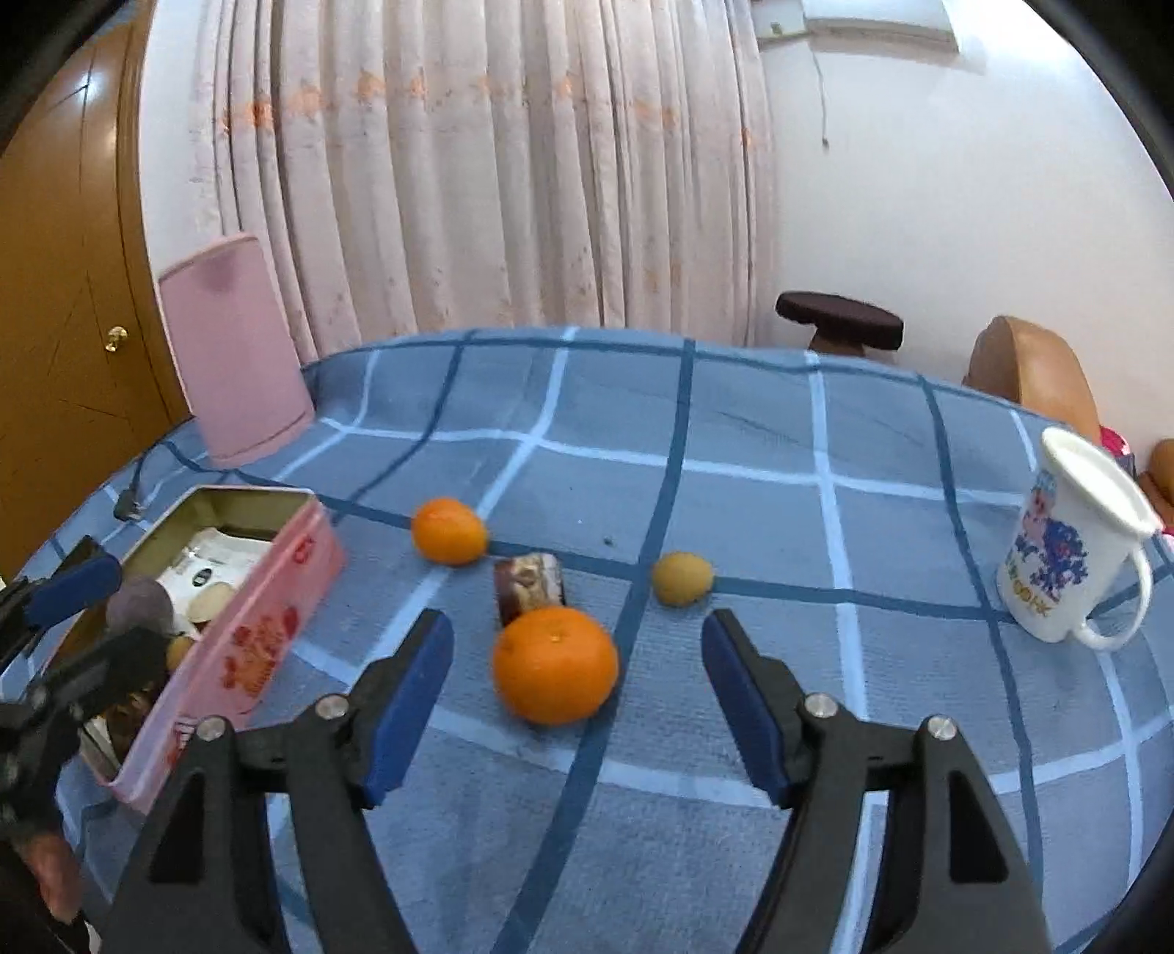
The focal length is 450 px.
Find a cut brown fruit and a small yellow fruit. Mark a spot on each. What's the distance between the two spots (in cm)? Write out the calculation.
Cut brown fruit: pixel (530, 587), depth ≈ 18.3 cm
Small yellow fruit: pixel (683, 578), depth ≈ 19.8 cm
Offset across the image ≈ 6.7 cm
Depth offset = 19.8 - 18.3 = 1.5 cm
Total distance = √(offset across the image² + depth offset²) = √(6.7² + 1.5²) = 6.9 cm
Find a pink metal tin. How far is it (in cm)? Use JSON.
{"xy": [243, 646], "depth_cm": 15.9}
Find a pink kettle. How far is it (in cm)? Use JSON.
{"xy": [235, 352], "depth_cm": 32.4}
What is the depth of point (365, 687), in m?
0.08
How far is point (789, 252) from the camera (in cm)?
196.7
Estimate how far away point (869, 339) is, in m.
1.51
